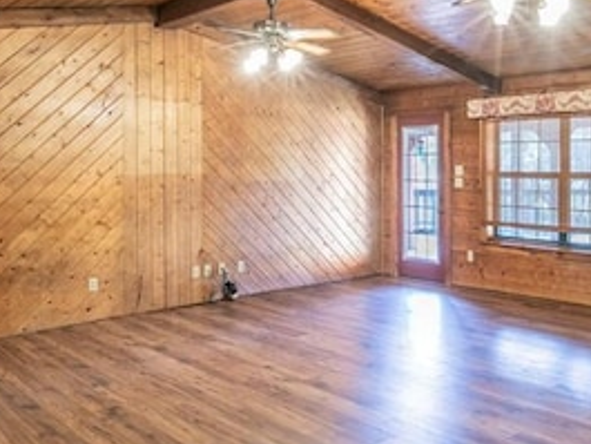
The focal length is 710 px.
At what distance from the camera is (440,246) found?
8.68 metres

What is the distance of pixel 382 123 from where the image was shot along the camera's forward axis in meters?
9.31

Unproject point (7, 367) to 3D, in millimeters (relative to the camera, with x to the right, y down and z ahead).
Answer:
(-2045, 1021, 5914)

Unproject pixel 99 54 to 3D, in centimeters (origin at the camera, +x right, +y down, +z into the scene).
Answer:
(-182, -162, 712)

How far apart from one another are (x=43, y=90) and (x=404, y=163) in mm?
4295

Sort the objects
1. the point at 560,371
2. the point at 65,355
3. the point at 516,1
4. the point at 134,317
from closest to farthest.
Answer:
the point at 516,1 → the point at 560,371 → the point at 65,355 → the point at 134,317

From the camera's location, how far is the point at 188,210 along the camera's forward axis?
780cm

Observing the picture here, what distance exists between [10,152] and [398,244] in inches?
181

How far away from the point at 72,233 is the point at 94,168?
63 centimetres

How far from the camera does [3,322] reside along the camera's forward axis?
22.6 ft

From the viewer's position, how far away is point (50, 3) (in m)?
6.50

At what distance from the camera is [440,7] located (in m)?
5.95

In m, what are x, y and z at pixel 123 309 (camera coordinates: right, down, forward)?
(-1.60, 0.80, 7.52)

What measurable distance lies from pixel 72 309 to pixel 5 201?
115cm

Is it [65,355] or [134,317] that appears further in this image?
[134,317]

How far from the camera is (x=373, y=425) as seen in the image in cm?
425

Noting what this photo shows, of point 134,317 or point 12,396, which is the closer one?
point 12,396

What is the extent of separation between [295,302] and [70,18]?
11.6ft

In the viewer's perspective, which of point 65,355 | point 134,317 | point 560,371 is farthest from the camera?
point 134,317

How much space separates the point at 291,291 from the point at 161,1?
348 cm

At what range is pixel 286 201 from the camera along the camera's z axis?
8543 millimetres

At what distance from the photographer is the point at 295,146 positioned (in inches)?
337

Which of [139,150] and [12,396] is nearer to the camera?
[12,396]
